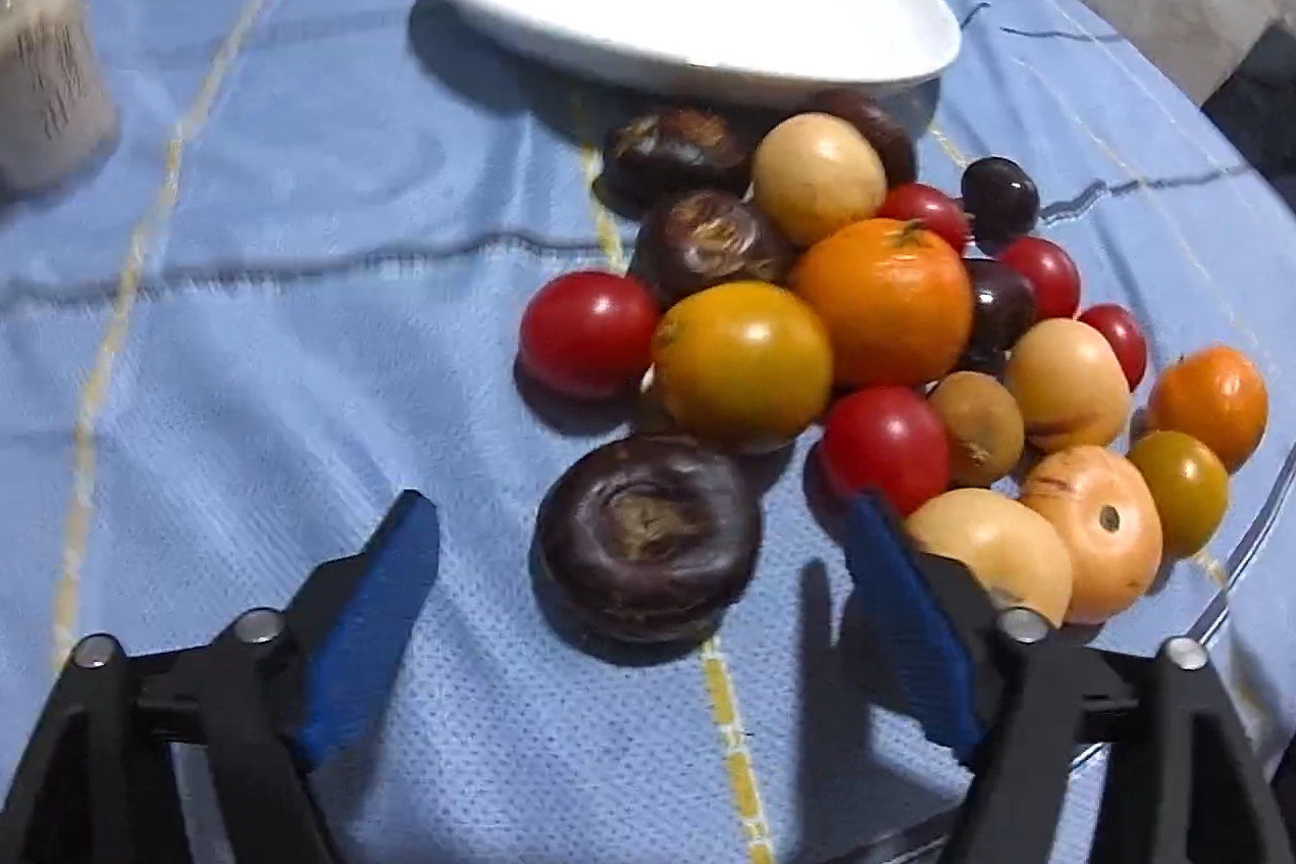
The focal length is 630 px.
The dark brown round fruit at <651, 529>: how wide (metres)? Tell me briefly.
Answer:
0.041 metres wide.
Which is farther from the spot the photo was taken from, the dark brown round fruit at <651, 529> or the dark purple fruit at <996, 193>? Answer in a sentence.
Answer:
The dark purple fruit is further.
